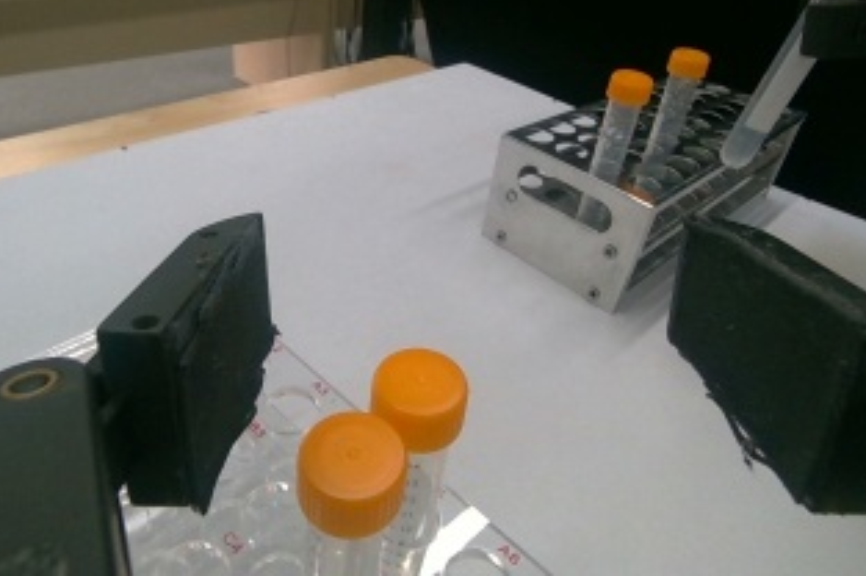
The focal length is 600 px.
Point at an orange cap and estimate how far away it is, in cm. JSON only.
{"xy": [419, 378], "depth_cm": 12.9}
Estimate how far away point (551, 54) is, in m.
1.31
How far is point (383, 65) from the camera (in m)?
0.72
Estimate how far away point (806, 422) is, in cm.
7.7
